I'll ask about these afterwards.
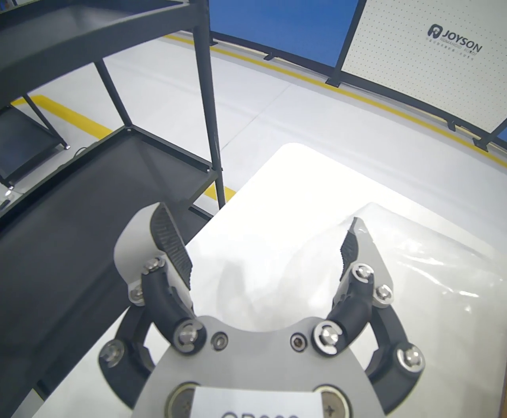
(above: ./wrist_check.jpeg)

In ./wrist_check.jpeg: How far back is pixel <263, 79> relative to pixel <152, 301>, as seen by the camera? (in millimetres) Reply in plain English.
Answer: Around 1611 mm, I think.
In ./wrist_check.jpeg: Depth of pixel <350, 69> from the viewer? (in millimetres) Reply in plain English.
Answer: I'd estimate 1668 mm.
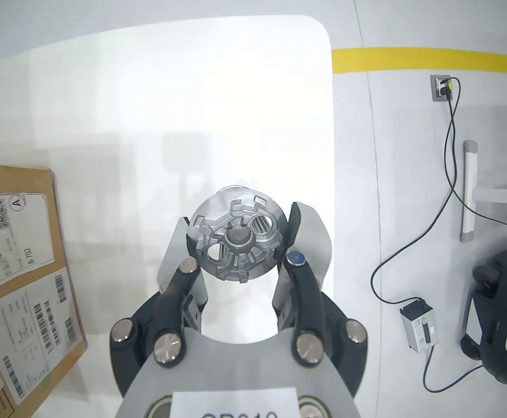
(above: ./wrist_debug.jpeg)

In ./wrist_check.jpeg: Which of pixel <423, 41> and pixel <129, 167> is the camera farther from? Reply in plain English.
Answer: It's pixel <423, 41>.
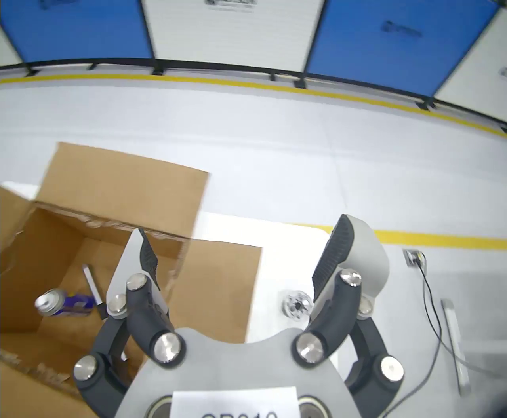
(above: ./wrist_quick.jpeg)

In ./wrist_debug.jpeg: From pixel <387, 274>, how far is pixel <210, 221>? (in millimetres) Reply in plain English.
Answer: They're about 1029 mm apart.
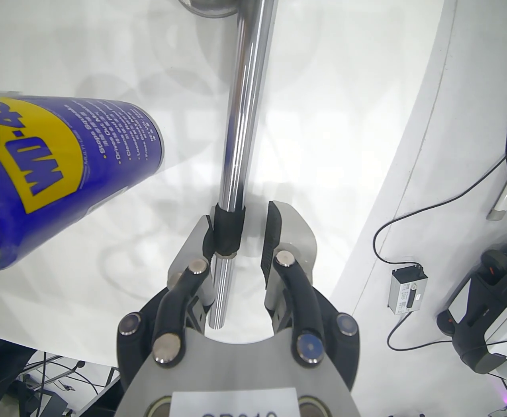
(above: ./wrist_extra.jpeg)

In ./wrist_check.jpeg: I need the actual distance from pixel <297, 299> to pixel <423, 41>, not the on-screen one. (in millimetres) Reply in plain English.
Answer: It's about 2133 mm.
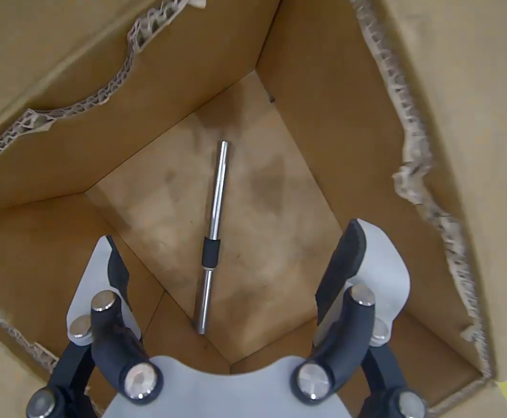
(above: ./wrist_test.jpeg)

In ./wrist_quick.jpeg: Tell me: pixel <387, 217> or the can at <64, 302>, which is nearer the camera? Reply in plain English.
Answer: Pretty sure it's the can at <64, 302>.
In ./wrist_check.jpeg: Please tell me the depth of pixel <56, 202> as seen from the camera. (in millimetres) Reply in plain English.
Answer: Somewhere near 454 mm.
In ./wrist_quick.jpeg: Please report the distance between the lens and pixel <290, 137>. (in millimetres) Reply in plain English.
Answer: 1560 mm, roughly.
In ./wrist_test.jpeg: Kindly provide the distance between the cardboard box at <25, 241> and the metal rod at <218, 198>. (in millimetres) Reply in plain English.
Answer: Around 159 mm.
